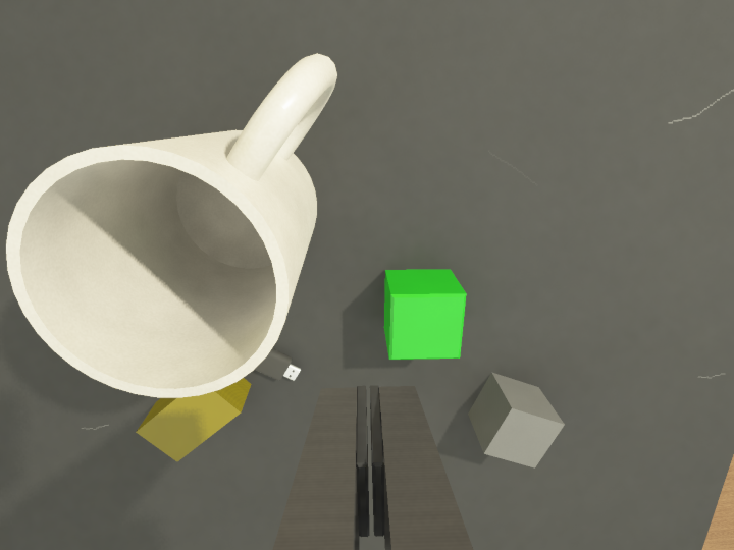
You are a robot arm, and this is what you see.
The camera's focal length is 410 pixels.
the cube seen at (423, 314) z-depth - 17.9 cm
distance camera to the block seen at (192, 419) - 20.5 cm
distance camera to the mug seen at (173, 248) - 17.4 cm
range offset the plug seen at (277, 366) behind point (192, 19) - 5.3 cm
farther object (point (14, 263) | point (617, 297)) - point (617, 297)
